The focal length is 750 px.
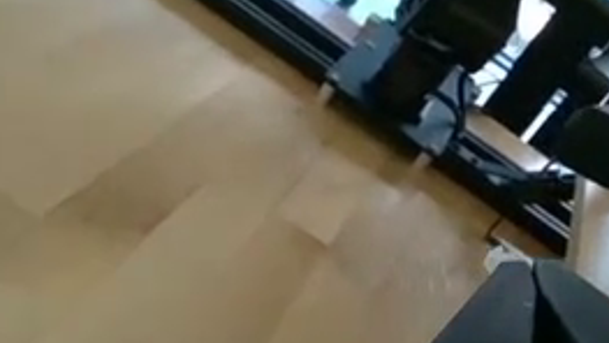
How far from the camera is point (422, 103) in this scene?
68.5 centimetres

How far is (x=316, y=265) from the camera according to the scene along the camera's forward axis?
51.7cm

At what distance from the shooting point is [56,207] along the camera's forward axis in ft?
1.49

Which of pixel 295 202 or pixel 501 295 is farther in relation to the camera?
pixel 295 202

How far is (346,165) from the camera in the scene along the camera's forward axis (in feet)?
2.05

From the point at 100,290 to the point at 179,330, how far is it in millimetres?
46

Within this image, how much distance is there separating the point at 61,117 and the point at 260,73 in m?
0.20

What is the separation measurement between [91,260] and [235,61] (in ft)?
0.89

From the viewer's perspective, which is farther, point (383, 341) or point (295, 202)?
point (295, 202)

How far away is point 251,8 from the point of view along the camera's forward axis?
71.1cm

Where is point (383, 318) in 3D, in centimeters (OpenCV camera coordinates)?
(5.5, 10.0, 50.9)

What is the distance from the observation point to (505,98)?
1.05 meters

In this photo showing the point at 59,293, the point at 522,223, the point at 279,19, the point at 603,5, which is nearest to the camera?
the point at 59,293

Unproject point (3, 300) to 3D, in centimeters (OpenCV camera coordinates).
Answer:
(-14.1, 6.2, 39.6)

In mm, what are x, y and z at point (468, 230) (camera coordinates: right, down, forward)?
(144, 52, 641)

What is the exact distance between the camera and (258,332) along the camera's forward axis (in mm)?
452

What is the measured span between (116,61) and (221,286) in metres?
0.21

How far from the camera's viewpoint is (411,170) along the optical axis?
0.67 meters

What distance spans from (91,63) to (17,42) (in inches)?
1.86

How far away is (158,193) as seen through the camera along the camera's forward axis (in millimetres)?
501

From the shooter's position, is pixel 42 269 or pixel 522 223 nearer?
pixel 42 269

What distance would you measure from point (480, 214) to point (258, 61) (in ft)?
0.79

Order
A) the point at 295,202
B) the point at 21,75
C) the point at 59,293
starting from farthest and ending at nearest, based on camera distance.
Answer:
the point at 295,202 → the point at 21,75 → the point at 59,293
